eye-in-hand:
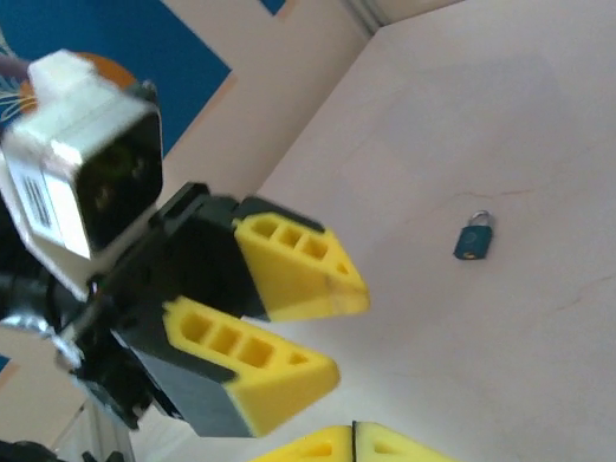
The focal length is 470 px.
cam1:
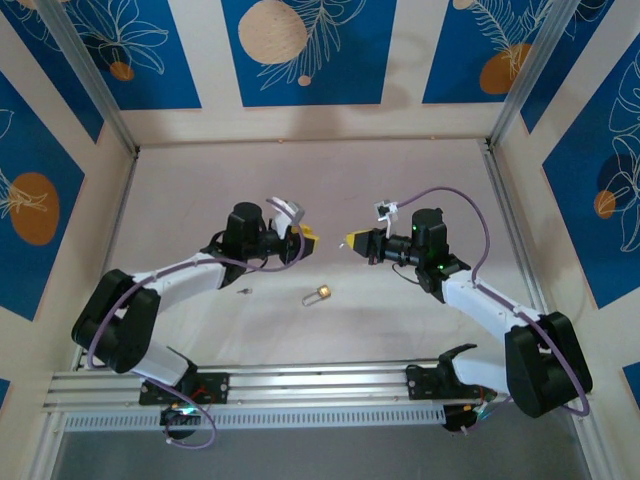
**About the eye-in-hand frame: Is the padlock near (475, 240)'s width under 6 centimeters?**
yes

